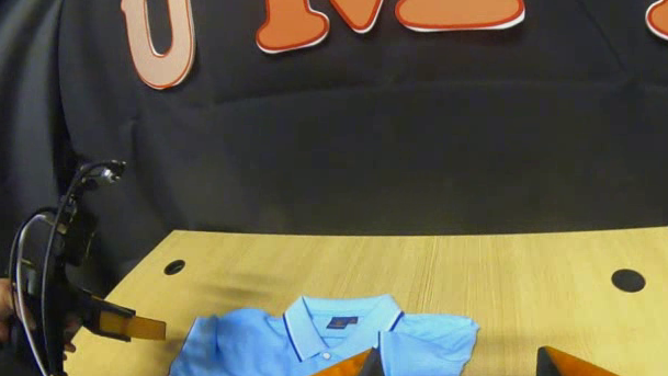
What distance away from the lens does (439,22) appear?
13.81 inches

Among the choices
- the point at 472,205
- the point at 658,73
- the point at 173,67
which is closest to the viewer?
the point at 658,73

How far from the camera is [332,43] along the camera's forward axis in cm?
41.6

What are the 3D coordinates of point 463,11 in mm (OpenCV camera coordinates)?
(126, -229, 332)

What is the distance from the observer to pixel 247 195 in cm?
64.6

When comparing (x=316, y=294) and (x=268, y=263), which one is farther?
(x=268, y=263)

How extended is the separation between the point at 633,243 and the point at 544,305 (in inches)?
8.31

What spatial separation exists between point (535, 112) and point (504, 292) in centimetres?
26.8

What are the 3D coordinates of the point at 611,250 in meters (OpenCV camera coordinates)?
(0.400, 0.106, 0.391)

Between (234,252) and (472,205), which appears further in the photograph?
(234,252)

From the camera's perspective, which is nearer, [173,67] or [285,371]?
[285,371]

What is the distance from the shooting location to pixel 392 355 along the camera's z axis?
13.65 inches

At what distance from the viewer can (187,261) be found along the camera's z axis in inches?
26.05

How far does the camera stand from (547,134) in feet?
1.245

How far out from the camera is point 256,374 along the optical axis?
36.3 centimetres

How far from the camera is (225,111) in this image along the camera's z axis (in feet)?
1.796

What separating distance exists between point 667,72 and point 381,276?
1.658 feet

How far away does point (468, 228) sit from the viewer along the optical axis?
521mm

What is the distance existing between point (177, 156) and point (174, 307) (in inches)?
12.40

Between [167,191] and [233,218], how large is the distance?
190mm

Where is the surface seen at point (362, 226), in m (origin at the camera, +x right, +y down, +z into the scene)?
(0.047, 0.073, 0.592)

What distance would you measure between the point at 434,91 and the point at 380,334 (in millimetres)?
340

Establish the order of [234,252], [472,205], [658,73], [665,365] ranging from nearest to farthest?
[665,365] < [658,73] < [472,205] < [234,252]
